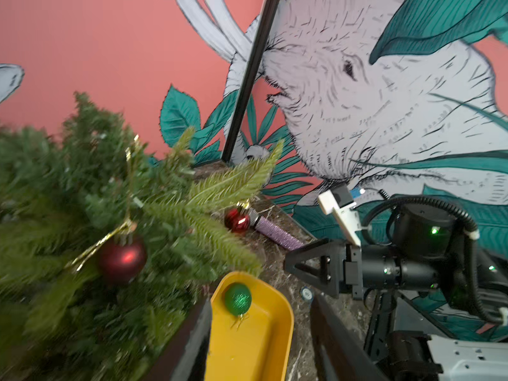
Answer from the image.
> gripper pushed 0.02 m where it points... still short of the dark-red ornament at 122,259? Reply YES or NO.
YES
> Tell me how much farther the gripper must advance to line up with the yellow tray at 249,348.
0.172 m along the approach axis.
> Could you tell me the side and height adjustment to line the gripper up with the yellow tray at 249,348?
Shift 0.020 m to the left and 0.362 m down.
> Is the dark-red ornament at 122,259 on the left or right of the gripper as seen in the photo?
The answer is left.
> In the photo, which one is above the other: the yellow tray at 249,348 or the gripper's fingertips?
The gripper's fingertips appear above the yellow tray at 249,348 in the photo.
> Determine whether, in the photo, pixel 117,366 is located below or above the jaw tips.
Pixel 117,366 appears below the jaw tips in the photo.
